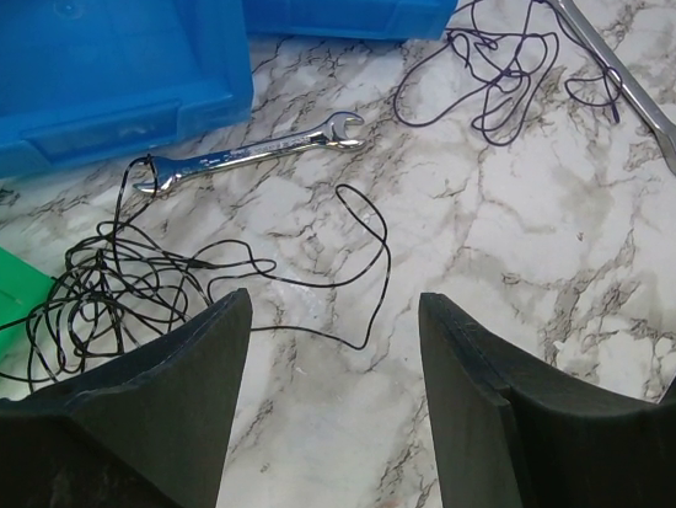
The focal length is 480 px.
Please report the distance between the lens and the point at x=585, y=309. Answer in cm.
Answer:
Roughly 31.4 cm from the viewpoint.
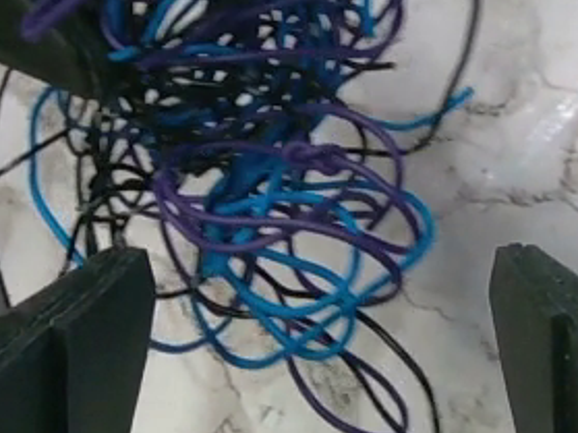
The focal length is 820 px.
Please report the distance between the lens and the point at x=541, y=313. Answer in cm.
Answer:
Roughly 11.5 cm from the viewpoint.
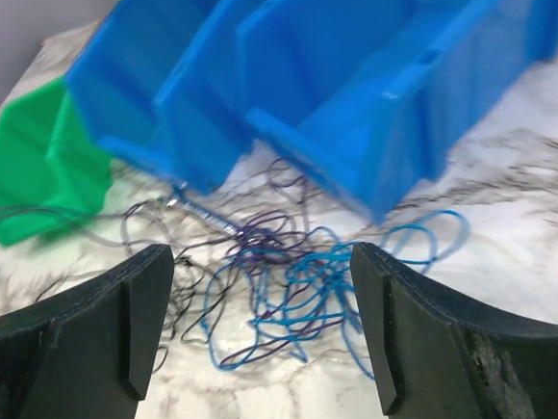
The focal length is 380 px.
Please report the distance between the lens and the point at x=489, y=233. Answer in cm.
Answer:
Roughly 24.7 cm from the viewpoint.
